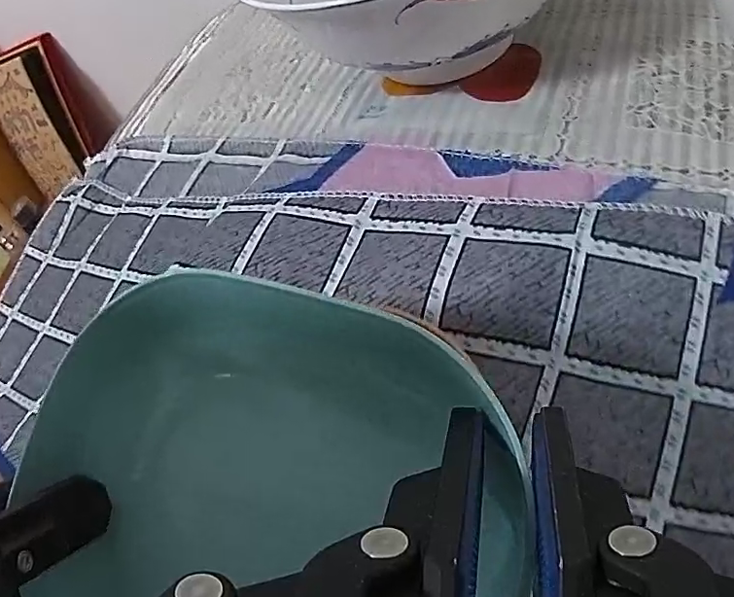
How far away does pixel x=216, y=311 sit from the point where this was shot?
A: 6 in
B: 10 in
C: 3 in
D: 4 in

A

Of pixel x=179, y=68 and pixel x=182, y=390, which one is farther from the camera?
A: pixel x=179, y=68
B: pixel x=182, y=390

A

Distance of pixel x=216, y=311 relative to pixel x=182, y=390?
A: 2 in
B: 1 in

B

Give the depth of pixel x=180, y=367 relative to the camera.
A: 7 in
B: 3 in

A

